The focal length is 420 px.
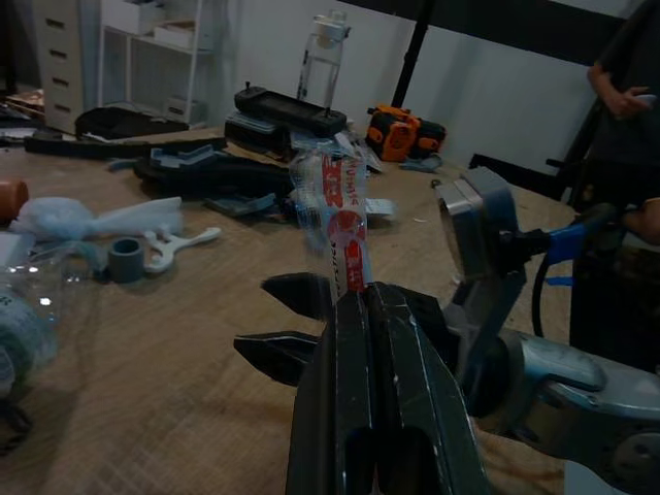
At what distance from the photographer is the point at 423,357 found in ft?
0.249

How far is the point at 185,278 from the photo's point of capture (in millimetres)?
378

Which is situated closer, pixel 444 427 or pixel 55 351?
pixel 444 427

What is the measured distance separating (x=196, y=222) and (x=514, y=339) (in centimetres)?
35.7

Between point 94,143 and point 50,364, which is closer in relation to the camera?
point 50,364

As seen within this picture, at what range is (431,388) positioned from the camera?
0.229 feet

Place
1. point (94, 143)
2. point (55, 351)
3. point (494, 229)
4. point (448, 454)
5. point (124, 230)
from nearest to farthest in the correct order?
point (448, 454)
point (494, 229)
point (55, 351)
point (124, 230)
point (94, 143)

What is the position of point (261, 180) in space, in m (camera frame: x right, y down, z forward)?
(-0.095, -0.083, 0.534)

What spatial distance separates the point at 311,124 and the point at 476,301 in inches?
22.24

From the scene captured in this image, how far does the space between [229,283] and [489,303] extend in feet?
0.815

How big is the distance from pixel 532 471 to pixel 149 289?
32.0 cm

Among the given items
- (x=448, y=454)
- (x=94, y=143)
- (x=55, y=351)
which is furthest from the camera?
(x=94, y=143)

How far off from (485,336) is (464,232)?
56 millimetres

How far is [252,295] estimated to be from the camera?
1.246 ft

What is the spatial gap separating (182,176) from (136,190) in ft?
0.192

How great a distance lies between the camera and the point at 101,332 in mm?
299

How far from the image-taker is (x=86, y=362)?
27.5cm

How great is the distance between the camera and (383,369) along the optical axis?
7.5 cm

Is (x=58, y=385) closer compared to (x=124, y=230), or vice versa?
(x=58, y=385)

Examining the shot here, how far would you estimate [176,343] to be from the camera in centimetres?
30.8

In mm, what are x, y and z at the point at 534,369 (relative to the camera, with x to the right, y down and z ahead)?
(103, 64, 220)

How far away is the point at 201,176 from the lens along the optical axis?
1.664 feet

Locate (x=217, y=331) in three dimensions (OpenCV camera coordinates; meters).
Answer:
(-0.094, 0.066, 0.329)
